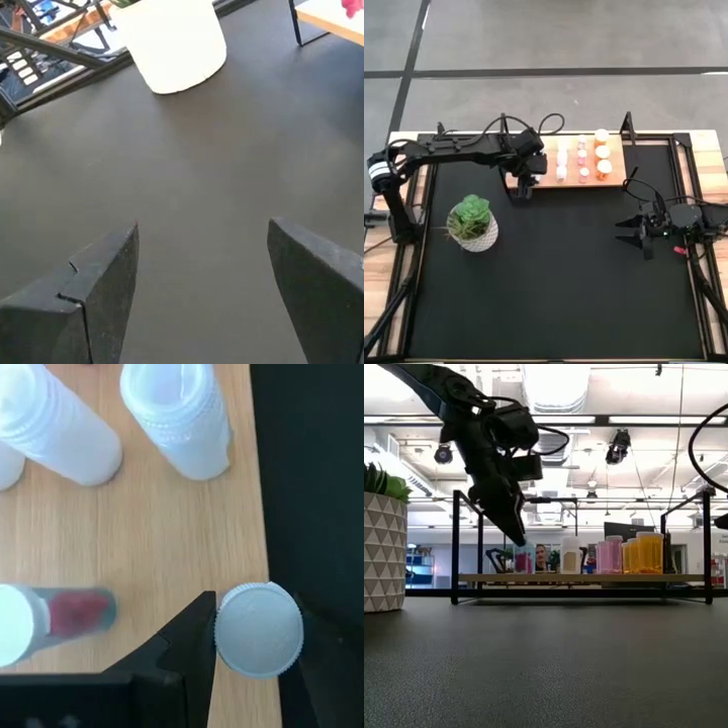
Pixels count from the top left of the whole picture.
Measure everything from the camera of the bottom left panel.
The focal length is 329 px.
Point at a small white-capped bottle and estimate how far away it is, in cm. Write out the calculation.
Location: (257, 629)
Edges: (259, 583), (259, 678)
Size in pixels = 678 - 583 = 95 px
Actual size ≈ 2.6 cm
Distance from the camera = focal length · actual size / size in pixels = 329 · 2.6 / 95 = 9.0 cm
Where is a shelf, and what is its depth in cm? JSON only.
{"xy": [153, 537], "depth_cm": 15.2}
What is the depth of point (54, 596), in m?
0.12
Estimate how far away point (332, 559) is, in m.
0.18
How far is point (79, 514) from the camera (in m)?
0.16
